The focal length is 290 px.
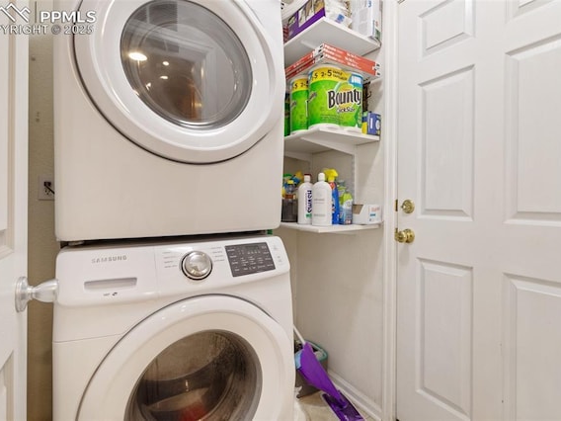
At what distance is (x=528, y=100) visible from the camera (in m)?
0.98

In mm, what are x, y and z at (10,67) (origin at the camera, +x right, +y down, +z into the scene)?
(-438, -232, 487)

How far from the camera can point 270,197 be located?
3.48 feet

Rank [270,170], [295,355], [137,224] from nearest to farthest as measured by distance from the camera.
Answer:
[137,224]
[270,170]
[295,355]

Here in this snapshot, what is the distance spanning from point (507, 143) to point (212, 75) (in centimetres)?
107

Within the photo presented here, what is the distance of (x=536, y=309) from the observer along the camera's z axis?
3.20 feet

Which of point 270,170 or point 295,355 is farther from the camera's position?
point 295,355

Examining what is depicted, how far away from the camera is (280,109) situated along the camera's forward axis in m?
1.01

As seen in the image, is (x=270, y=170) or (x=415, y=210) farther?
(x=415, y=210)

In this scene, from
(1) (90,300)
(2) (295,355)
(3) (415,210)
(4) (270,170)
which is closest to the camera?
(1) (90,300)

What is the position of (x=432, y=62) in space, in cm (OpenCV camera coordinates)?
(66, -64, 124)

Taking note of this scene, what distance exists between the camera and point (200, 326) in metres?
0.82

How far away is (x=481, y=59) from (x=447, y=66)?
125mm

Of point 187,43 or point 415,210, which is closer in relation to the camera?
point 187,43

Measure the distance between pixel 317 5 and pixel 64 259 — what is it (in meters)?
1.40

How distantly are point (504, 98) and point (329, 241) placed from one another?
1.06 meters

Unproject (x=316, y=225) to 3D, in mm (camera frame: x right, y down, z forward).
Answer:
(170, 73, 1365)

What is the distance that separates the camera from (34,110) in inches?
46.4

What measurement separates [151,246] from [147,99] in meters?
0.43

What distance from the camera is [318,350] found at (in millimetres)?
1772

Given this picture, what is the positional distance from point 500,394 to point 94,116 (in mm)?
1633

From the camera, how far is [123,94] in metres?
0.79

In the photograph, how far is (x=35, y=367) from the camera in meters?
1.20
